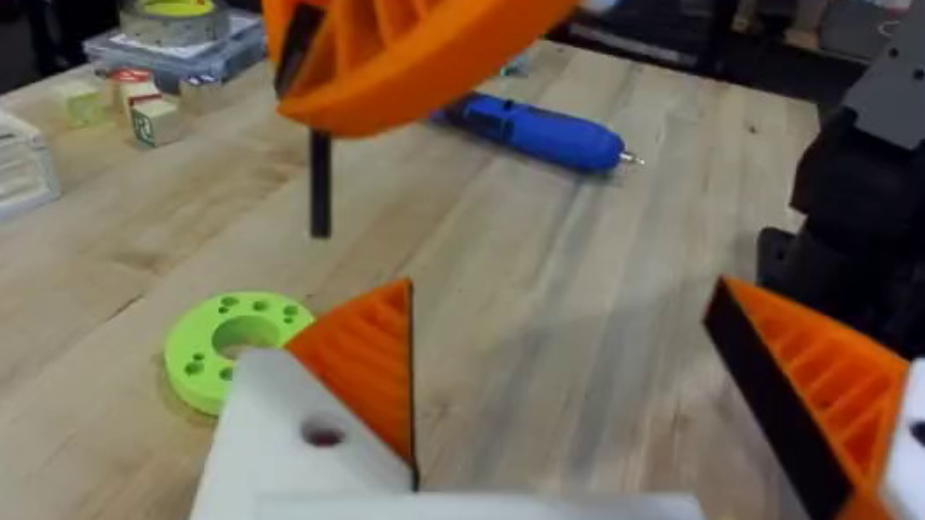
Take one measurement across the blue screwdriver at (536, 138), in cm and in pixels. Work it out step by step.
Real size ≈ 4.5 cm
Edge pixels: (532, 155), (544, 109)
Size in the image = sqrt((544 - 532)^2 + (155 - 109)^2) = 48 px
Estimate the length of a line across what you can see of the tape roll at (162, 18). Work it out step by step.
Real size ≈ 10.8 cm
Edge pixels: (120, 18), (228, 18)
Size in the image = 228 - 120 = 108 px
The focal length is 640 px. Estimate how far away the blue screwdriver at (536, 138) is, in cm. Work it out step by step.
Distance = focal length * real size / size in the image = 640 * 4.5 / 48 = 60.0 cm
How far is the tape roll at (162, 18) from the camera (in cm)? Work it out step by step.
Distance = focal length * real size / size in the image = 640 * 10.8 / 108 = 64.0 cm
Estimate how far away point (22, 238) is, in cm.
45.1
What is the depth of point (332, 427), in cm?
13.4
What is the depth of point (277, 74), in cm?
12.8
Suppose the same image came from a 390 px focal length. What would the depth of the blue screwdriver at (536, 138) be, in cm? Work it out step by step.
Distance = focal length * real size / size in the image = 390 * 4.5 / 48 = 36.6 cm
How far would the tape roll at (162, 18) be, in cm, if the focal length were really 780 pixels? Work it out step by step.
Distance = focal length * real size / size in the image = 780 * 10.8 / 108 = 78.0 cm
